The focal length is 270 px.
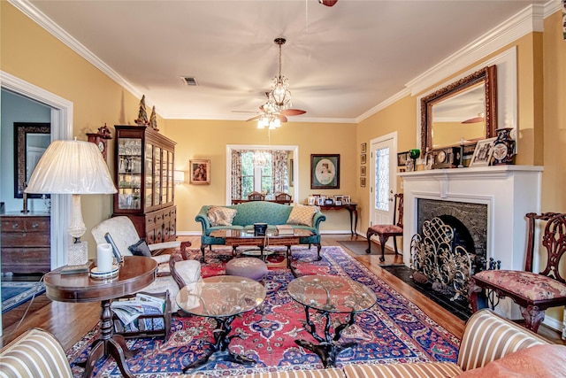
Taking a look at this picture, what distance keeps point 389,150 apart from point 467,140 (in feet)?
6.61

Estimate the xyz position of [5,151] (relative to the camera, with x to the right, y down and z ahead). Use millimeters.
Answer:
(-4075, -546, 3898)

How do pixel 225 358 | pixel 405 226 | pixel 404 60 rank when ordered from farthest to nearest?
pixel 405 226
pixel 404 60
pixel 225 358

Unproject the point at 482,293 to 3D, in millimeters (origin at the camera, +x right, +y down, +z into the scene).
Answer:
(2166, 1134, 2881)

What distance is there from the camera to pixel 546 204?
2.44 m

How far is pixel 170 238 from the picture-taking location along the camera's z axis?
16.8ft

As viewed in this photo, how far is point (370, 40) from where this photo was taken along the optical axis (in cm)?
297

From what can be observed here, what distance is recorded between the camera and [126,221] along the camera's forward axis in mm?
2834

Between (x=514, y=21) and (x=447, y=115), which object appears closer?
(x=514, y=21)

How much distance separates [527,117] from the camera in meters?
2.54

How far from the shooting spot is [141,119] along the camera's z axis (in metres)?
4.23

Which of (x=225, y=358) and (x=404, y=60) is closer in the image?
(x=225, y=358)

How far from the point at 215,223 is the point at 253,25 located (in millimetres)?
3371

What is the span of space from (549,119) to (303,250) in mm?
3817

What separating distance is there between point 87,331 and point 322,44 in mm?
3679

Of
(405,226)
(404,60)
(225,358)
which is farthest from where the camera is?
(405,226)

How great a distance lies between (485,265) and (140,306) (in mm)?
3321

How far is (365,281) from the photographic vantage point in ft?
11.3

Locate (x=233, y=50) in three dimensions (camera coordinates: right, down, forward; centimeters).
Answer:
(-60, -167, 319)

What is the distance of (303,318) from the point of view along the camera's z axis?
2527 mm

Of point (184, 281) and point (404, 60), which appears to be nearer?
point (184, 281)

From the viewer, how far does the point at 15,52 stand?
2.32m

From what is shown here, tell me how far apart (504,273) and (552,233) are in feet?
1.79
